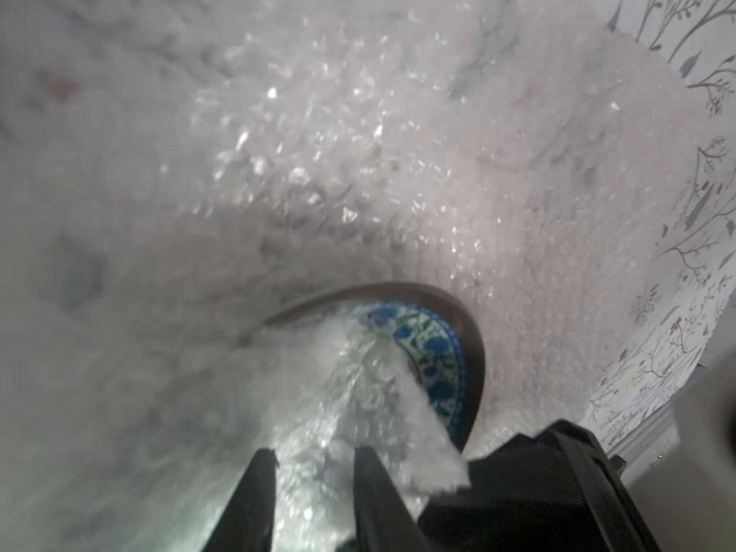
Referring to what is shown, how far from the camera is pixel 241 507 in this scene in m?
0.071

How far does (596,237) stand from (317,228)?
6.63 inches

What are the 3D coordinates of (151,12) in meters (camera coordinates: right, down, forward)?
(-0.039, -0.045, 0.056)

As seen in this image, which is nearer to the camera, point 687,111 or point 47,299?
point 47,299

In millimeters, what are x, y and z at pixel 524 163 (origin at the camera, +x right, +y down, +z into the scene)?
(60, -41, 138)

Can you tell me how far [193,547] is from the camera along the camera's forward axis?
0.305ft

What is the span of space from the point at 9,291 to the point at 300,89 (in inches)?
2.76

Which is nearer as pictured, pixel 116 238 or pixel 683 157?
pixel 116 238

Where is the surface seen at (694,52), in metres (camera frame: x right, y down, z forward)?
(0.156, -0.102, 0.181)

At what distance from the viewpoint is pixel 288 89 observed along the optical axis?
0.075m

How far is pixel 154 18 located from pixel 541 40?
11.9 centimetres

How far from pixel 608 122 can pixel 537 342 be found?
0.339 ft

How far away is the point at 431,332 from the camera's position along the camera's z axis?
0.119 meters

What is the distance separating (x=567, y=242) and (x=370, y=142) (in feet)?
0.419

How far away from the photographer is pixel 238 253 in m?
0.074

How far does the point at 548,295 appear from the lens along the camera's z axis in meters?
0.181

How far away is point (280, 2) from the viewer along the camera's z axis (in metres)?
0.068

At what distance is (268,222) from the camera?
76 millimetres

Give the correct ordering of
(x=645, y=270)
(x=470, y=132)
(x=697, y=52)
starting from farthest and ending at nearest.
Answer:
(x=645, y=270)
(x=697, y=52)
(x=470, y=132)

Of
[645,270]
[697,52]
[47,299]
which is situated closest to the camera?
[47,299]

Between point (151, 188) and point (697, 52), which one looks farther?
point (697, 52)

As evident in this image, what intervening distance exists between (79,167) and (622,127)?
0.681ft

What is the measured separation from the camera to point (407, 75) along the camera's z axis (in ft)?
0.305
